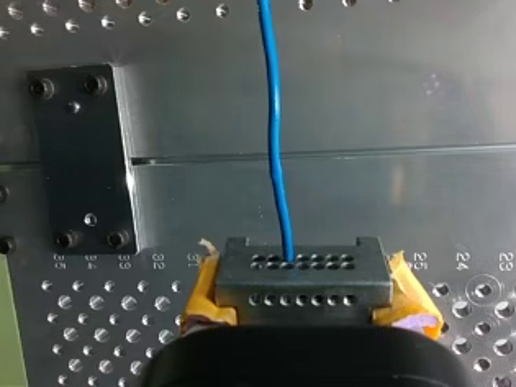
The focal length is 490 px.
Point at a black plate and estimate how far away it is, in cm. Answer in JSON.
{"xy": [79, 158], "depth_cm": 26.2}
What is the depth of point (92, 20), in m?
0.248
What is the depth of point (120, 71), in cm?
25.1
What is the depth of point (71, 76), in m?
0.252
